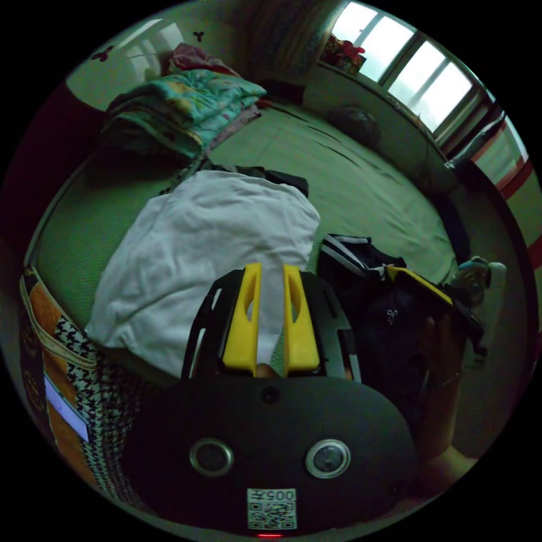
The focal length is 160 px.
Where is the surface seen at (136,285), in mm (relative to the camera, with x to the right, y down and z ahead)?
(-236, 19, 210)

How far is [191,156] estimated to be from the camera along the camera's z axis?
35.2cm

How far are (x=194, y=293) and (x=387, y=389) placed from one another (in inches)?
23.88

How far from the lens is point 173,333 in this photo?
0.23m

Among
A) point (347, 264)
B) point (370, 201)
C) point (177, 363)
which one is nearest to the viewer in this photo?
point (177, 363)

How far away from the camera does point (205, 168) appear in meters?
0.34

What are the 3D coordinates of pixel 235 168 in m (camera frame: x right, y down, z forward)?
(-0.107, -0.296, 0.373)

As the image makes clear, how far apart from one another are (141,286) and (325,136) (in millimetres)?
1237

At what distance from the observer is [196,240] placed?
0.896 ft

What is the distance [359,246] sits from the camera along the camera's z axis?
430mm

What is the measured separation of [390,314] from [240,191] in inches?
21.96

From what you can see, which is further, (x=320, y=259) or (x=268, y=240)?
(x=320, y=259)

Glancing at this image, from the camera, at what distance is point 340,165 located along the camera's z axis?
64.8cm

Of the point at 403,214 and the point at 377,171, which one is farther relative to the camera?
the point at 377,171

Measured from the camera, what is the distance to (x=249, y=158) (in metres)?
0.49

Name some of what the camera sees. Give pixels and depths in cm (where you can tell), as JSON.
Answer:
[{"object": "folded teal quilt", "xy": [186, 107]}, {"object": "white garment", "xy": [202, 254], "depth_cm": 27.7}]

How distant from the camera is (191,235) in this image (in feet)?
0.89

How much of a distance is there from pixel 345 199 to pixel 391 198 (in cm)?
49.9
